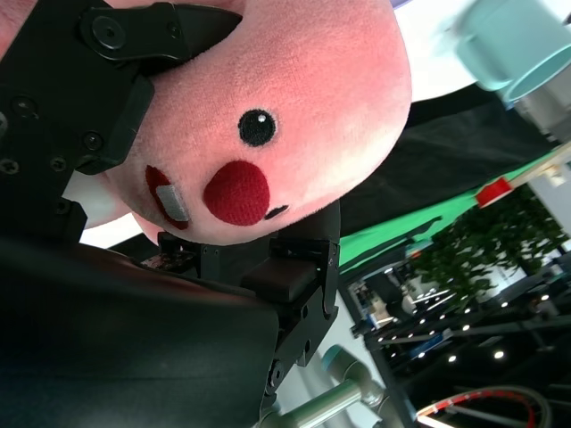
camera proximity point <545, 26> vs point <431, 179>: point <545, 26>
point <417, 69> observed depth: 0.41 m
depth to point <393, 296>: 3.68 m
point <229, 158> camera distance: 0.08 m
camera depth of point <553, 326>: 4.57 m
point <437, 221> distance from lens: 1.11 m
